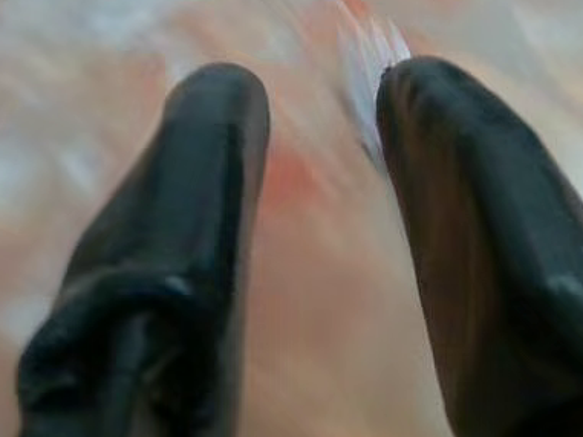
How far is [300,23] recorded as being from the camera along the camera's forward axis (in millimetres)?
229

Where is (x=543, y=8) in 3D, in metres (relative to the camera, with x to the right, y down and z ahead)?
(0.095, -0.079, 0.221)

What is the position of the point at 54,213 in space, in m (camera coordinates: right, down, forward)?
(-0.068, -0.002, 0.177)

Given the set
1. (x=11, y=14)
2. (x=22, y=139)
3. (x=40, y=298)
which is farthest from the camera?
(x=11, y=14)

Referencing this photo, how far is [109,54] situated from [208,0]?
0.048 metres

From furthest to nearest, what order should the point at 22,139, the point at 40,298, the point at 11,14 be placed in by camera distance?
the point at 11,14, the point at 22,139, the point at 40,298

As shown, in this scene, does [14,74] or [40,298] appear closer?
[40,298]

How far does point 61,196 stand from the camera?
181 mm

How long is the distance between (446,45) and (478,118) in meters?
0.151

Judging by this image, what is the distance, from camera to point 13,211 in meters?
0.179

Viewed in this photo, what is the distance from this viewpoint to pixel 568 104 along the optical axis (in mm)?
186

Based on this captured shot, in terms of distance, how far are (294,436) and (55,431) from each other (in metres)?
0.061

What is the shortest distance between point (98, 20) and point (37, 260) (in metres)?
0.120

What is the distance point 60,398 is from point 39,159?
0.458 feet

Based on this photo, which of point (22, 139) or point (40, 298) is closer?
point (40, 298)

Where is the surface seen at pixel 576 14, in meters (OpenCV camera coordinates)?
(0.106, -0.075, 0.217)

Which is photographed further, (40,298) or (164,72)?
(164,72)

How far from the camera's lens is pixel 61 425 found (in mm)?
67

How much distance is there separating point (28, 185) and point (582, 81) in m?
0.177

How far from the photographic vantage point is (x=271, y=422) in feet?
0.400

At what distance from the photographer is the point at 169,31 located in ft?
0.768

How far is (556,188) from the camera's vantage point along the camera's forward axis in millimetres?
65

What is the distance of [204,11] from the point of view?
24.1 centimetres
